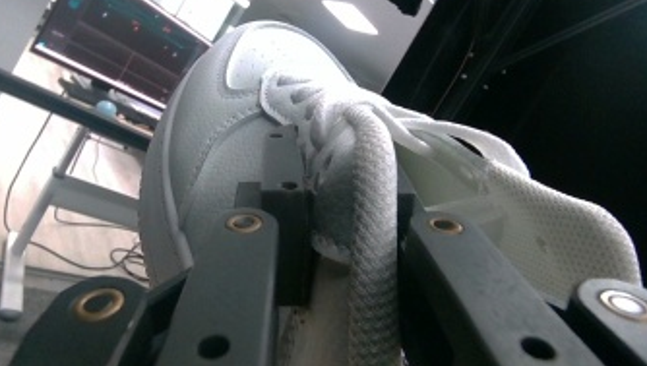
(1) Depth reading at the spot at (347, 173)?
Solution: It's about 0.3 ft away.
(2) Range to the spot at (22, 316)?
Solution: Around 4.5 ft.
(3) The spot at (150, 66) nearer to the lens than the spot at (18, 314)?
Solution: no
(4) What distance separates the spot at (562, 88) from the camera?
Solution: Somewhere near 4.7 ft.
(5) What's the range from the camera to the spot at (529, 26)?
Solution: I'd estimate 5.0 ft.
(6) Distance, the spot at (403, 103) to the spot at (150, 66)?
Solution: Looks like 3.3 ft.
